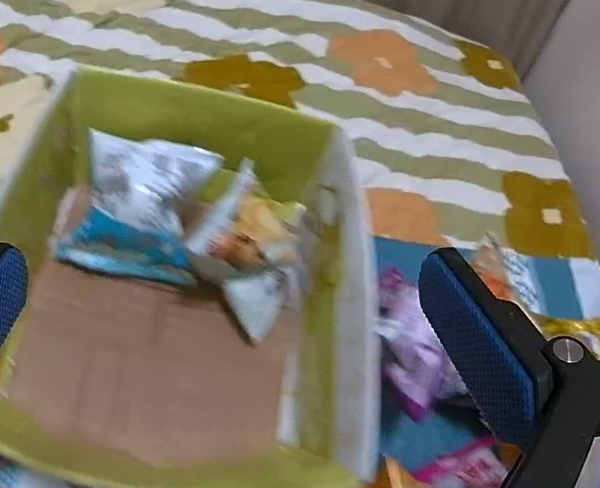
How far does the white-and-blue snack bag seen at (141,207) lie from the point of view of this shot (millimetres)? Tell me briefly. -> 368 millimetres, roughly.
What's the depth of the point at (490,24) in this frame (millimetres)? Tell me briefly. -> Close to 1412 millimetres.
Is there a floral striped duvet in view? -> Yep.
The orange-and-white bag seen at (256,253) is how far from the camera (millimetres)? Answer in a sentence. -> I'd say 392 millimetres.
